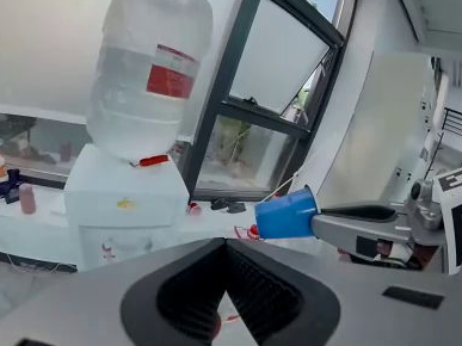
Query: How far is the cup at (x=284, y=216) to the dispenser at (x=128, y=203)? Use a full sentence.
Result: Taking depth into account, the cup at (x=284, y=216) and the dispenser at (x=128, y=203) are 0.344 metres apart.
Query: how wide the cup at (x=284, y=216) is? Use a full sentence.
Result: The span of the cup at (x=284, y=216) from edge to edge is 0.053 metres.
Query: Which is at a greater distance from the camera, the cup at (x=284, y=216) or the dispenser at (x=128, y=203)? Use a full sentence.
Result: Between the cup at (x=284, y=216) and the dispenser at (x=128, y=203), the more distant from the lens is the dispenser.
